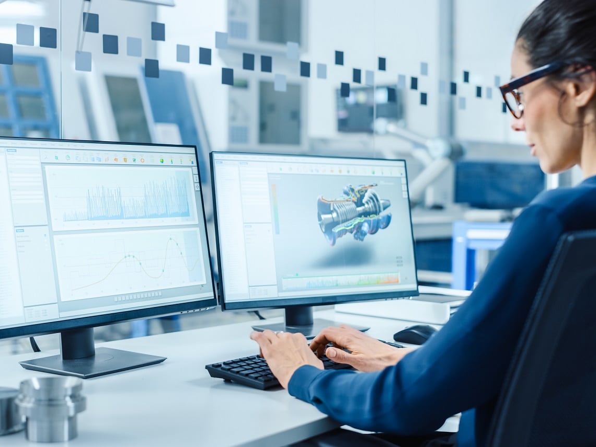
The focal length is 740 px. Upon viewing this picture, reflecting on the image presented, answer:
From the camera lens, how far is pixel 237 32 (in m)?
3.44

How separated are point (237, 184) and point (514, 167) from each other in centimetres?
396

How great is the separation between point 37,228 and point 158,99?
3.19 meters

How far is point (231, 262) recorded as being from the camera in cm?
146

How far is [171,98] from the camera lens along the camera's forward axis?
4.22 m

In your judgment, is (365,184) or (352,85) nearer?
(365,184)

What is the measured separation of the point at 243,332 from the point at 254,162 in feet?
1.24

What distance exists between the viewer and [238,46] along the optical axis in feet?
8.84

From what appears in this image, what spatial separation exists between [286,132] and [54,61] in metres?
1.32

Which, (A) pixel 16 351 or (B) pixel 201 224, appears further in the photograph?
(A) pixel 16 351

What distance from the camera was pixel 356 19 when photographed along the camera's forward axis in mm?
2699

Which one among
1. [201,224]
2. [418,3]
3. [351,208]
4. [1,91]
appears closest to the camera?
[201,224]

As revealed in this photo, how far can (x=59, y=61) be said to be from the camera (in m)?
1.62

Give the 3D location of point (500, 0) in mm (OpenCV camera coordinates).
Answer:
(1200, -1321, 4418)

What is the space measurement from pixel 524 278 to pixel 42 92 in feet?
12.0

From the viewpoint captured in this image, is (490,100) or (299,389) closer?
(299,389)

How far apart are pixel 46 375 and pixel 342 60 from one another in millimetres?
1484

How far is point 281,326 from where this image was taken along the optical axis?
1632 mm

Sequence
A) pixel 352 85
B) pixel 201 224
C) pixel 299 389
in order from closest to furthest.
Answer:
1. pixel 299 389
2. pixel 201 224
3. pixel 352 85

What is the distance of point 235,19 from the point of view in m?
3.48

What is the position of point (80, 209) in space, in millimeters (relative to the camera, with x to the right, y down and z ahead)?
(-353, -22, 1184)

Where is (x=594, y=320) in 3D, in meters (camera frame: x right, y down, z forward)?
(0.30, 0.10, 0.76)

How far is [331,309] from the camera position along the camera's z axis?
206 cm
